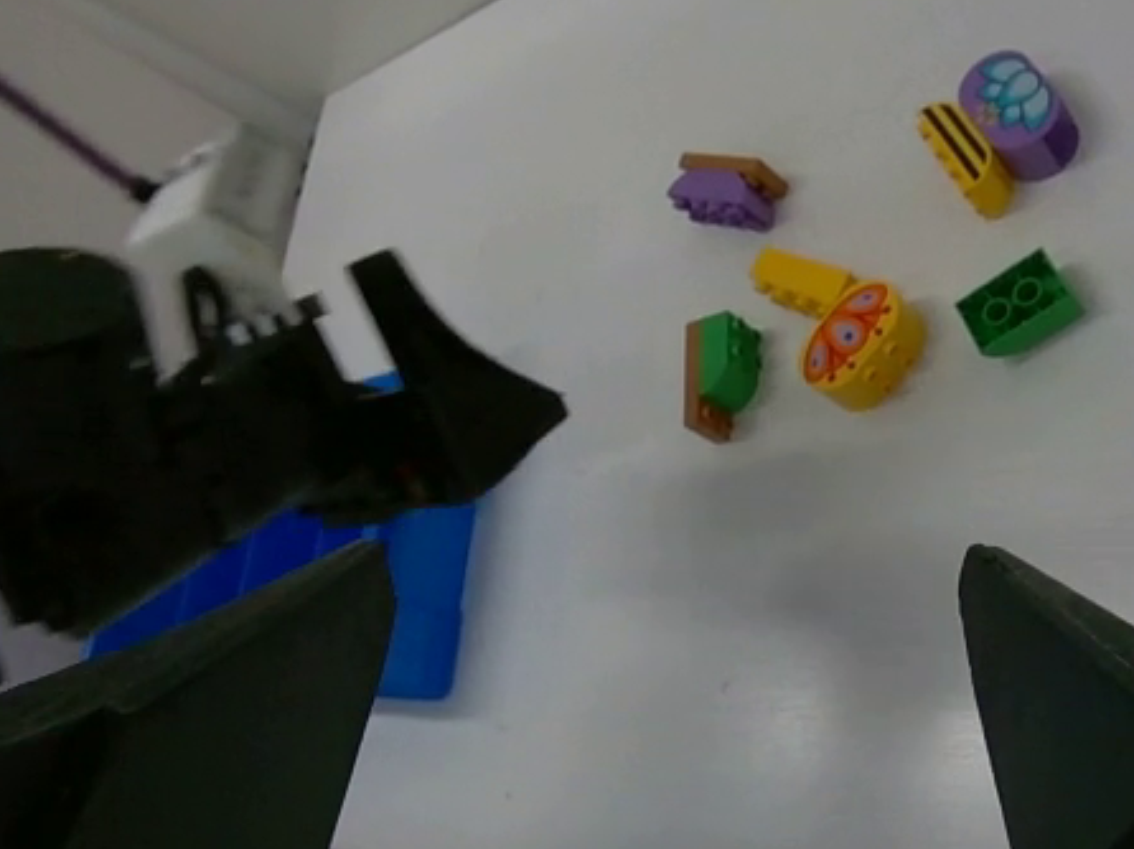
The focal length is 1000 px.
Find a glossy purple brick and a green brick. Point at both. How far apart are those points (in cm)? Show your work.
Glossy purple brick: at (1008, 97), depth ≈ 48.1 cm
Green brick: at (1020, 308), depth ≈ 46.1 cm
Gap across the image ≈ 10.5 cm
Depth gap = 48.1 − 46.1 = 2.0 cm
Distance = √(gap across the image² + depth gap²) = √(10.5² + 2.0²) = 10.7 cm
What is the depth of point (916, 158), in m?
0.543
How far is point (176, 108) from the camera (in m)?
0.962
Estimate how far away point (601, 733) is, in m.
0.550
